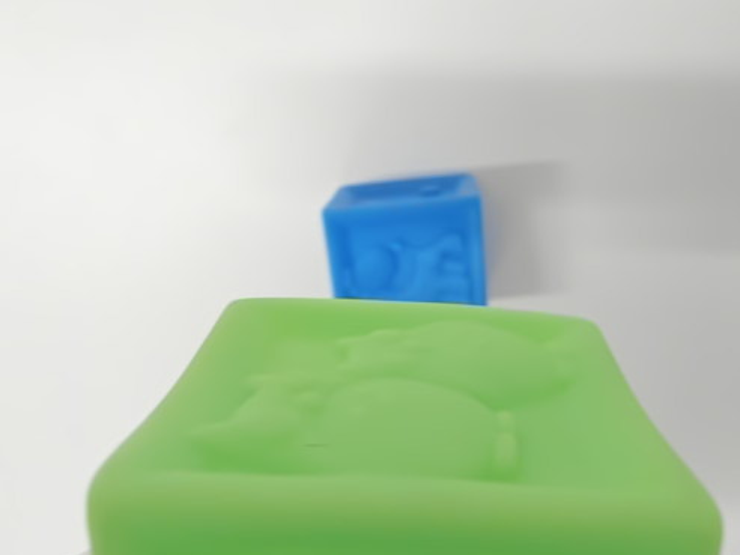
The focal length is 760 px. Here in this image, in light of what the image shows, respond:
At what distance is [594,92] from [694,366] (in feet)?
0.400

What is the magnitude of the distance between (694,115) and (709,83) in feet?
0.041

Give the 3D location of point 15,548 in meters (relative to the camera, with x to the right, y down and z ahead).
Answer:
(-0.162, 0.125, 0.360)

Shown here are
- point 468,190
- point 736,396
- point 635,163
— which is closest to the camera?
point 468,190

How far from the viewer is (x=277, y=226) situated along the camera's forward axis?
0.314 m

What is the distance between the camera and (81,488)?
0.350 m

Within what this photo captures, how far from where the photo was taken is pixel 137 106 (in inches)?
12.06

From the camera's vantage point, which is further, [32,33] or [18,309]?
[18,309]

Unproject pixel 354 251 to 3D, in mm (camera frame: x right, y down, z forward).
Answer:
(-5, -9, 264)

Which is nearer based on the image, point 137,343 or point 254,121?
point 254,121

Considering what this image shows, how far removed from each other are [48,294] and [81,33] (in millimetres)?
106

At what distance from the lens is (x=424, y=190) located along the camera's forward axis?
0.285 meters

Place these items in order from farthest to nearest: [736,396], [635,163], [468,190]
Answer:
[736,396] > [635,163] > [468,190]

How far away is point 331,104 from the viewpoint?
300 mm

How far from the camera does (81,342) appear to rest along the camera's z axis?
0.333 m

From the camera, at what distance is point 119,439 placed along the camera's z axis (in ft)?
1.125

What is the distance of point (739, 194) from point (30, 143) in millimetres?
280

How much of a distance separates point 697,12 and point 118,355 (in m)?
0.269

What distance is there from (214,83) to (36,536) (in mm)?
221

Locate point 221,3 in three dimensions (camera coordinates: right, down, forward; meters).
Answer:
(-0.055, -0.102, 0.295)

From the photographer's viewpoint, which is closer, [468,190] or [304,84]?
[468,190]

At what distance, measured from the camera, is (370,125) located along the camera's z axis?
0.301 metres

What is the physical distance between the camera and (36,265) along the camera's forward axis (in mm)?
325
